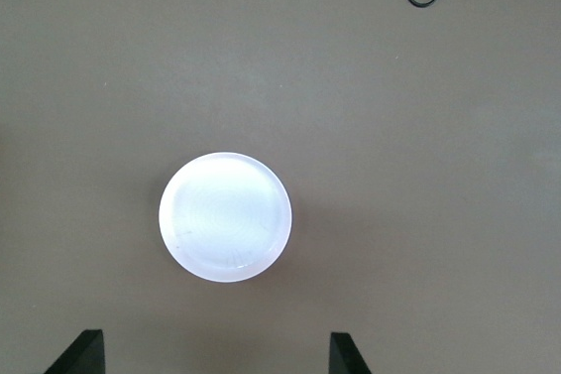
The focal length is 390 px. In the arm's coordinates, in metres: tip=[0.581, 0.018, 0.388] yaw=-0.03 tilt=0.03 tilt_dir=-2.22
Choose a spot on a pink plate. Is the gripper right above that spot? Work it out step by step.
Pink plate: at (225, 215)
Going straight down, the gripper lands at: (241, 206)
Gap right in the image ≈ -0.023 m
Gap up in the image ≈ -0.014 m
Image right, in the arm's axes = (cos(yaw), sin(yaw)) = (cos(-0.03), sin(-0.03)) = (1.000, -0.030)
Image up, in the arm's axes = (-sin(yaw), cos(yaw)) = (0.030, 1.000)
Move = gap right × image right + gap up × image up = -0.023 × (1.000, -0.030) + (-0.014) × (0.030, 1.000) = (-0.023, -0.013) m
Target = tip + move = (0.581, 0.018) + (-0.023, -0.013) = (0.558, 0.005) m
Length of the move = √((-0.023)² + (-0.013)²) = 0.026 m
Lined up (within 0.02 m)? 0.026 ≥ 0.02, so no
